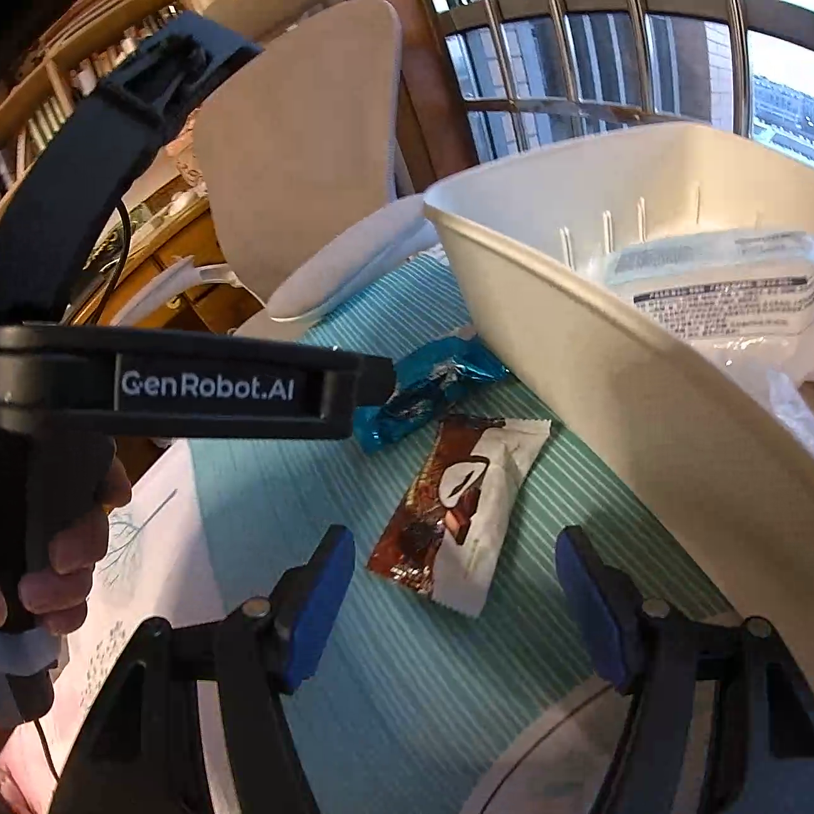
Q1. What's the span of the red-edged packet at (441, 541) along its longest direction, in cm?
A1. ~7.7 centimeters.

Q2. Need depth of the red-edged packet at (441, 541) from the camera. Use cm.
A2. ~14.0 centimeters.

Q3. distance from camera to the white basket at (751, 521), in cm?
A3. ~7.4 centimeters.

